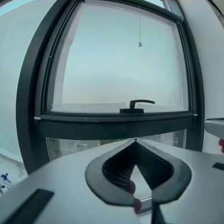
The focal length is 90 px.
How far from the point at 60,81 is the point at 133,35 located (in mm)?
494

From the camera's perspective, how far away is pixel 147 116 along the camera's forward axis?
0.375 metres

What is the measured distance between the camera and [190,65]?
14.24 inches

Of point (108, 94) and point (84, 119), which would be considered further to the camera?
point (108, 94)

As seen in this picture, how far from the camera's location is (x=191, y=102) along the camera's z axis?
0.390 meters

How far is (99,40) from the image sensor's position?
0.397 metres

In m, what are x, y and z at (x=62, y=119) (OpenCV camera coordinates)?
(-0.196, 0.033, 0.341)

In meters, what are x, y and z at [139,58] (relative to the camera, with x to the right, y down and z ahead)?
(0.148, -0.307, 0.421)

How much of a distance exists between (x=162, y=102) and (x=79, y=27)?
67.4cm

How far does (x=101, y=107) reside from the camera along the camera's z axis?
42.2 centimetres

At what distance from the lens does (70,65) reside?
0.397 meters

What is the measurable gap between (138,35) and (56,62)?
0.498 m

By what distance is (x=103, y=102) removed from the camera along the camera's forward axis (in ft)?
1.383

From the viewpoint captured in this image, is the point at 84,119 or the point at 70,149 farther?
the point at 70,149

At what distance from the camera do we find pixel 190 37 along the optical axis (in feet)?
1.049

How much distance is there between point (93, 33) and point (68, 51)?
0.578ft

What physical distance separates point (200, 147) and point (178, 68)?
1.889 feet

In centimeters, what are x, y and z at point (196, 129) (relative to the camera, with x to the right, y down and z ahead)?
(52.1, 13.5, 39.5)

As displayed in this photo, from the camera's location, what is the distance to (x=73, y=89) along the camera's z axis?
1.337ft

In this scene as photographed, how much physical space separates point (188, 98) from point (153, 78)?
27.1cm
